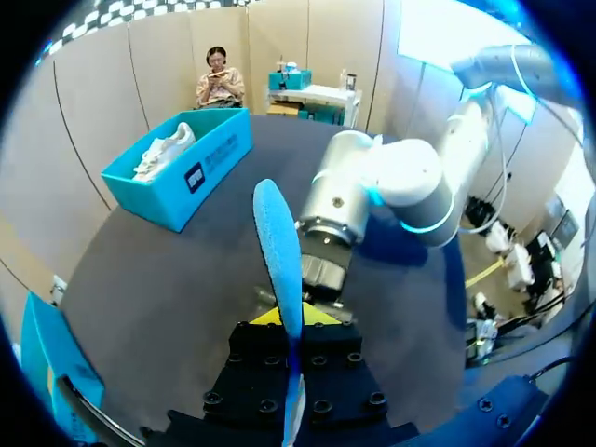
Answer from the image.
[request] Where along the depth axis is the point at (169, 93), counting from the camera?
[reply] Around 54in.
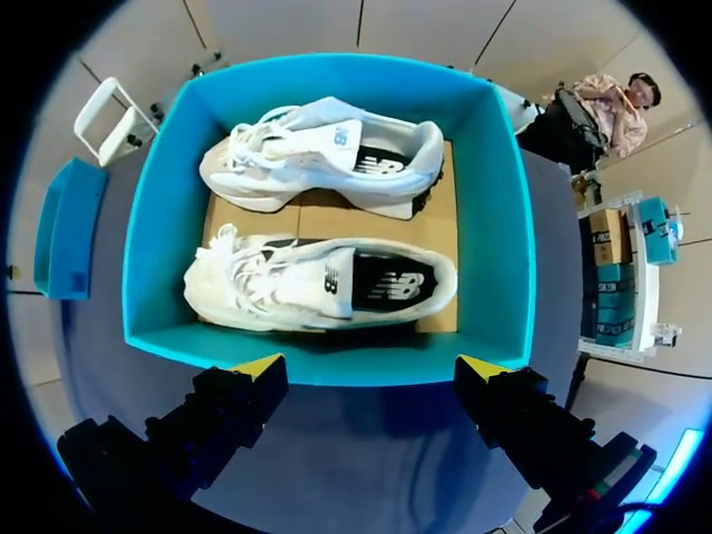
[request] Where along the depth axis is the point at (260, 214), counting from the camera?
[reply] Around 11in.
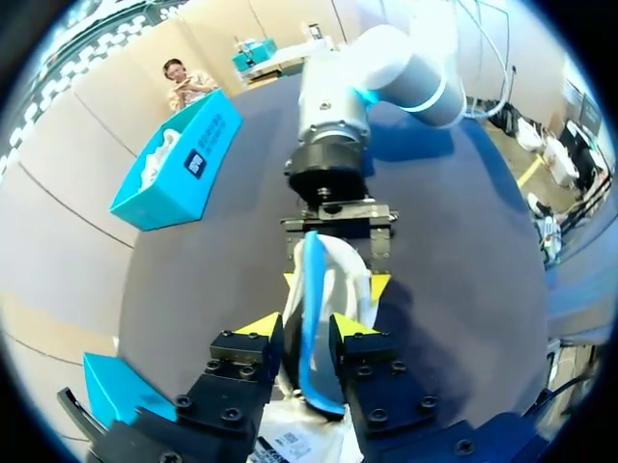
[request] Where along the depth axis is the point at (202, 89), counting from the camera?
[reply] Around 51in.
